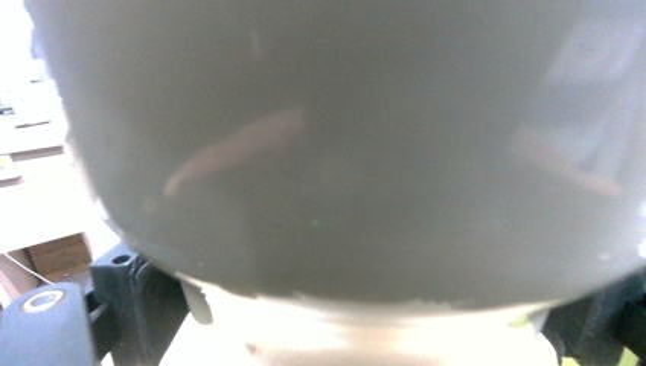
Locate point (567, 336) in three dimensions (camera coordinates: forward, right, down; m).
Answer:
(0.087, 0.065, 0.041)

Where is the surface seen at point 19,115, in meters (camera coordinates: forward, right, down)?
(1.250, -1.156, -0.259)

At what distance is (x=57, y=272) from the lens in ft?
5.02

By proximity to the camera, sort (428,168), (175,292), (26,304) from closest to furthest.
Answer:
(428,168), (26,304), (175,292)

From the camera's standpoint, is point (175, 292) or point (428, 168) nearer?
point (428, 168)

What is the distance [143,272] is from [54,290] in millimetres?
20

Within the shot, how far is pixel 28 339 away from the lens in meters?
0.06

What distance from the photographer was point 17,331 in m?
0.07

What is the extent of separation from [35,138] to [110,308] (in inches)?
54.58

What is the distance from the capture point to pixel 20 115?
1.25m

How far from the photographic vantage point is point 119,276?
0.258ft

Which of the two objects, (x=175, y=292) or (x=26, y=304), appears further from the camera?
(x=175, y=292)

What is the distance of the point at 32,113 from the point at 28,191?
340 mm

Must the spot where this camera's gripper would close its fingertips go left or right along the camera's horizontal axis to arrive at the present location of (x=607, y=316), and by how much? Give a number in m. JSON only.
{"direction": "right", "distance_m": 0.061}

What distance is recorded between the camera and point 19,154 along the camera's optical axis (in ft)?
3.62

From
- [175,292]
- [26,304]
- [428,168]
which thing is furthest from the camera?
[175,292]

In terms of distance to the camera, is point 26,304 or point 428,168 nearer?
point 428,168

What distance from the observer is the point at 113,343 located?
0.08 m

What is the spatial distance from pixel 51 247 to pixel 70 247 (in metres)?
0.08

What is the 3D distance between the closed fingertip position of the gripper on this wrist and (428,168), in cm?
6.6

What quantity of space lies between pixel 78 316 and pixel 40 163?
1.43 meters

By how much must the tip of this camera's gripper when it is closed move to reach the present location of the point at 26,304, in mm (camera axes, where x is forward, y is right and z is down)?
(-41, -75, 19)

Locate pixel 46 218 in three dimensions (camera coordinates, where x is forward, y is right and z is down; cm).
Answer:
(120.8, -101.8, 13.1)

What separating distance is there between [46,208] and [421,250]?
1.54 metres

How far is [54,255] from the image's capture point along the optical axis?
4.928 ft

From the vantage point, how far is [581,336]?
8.3cm
